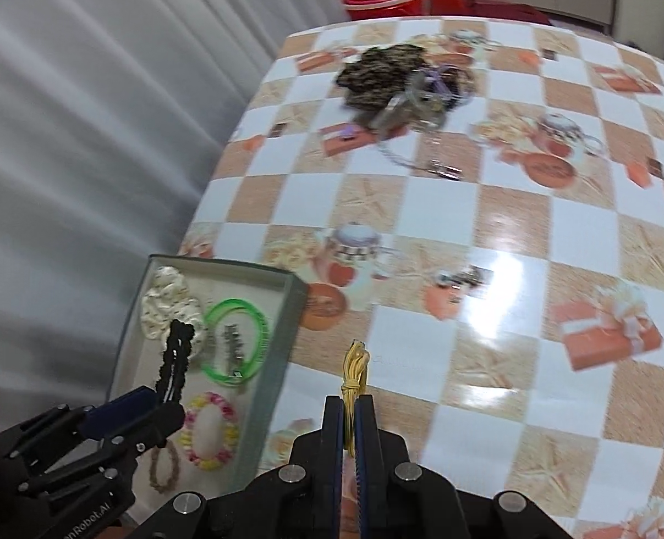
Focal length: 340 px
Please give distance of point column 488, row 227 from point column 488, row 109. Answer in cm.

approximately 15 centimeters

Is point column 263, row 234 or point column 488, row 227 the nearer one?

point column 488, row 227

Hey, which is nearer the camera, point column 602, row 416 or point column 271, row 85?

point column 602, row 416

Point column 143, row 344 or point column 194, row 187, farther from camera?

point column 194, row 187

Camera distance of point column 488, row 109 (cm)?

approximately 31 centimeters

